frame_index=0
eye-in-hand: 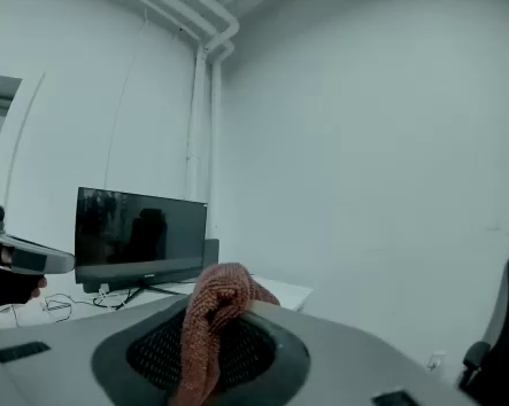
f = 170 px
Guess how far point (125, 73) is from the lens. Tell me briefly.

75.6cm.

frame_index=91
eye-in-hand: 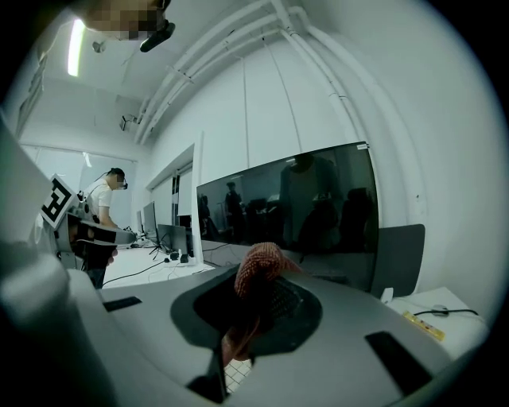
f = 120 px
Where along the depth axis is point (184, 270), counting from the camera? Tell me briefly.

61.8cm.

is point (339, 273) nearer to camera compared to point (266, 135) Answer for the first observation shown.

Yes.

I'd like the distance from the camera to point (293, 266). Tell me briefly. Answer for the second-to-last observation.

The camera is 103.5cm from point (293, 266).

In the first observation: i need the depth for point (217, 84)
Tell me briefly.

139.5cm, roughly.

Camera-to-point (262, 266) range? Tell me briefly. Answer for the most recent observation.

I'd estimate 7.7cm.

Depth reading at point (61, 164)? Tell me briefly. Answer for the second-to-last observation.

Its depth is about 48.1cm.

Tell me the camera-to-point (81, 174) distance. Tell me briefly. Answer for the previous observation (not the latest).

Its depth is about 56.7cm.

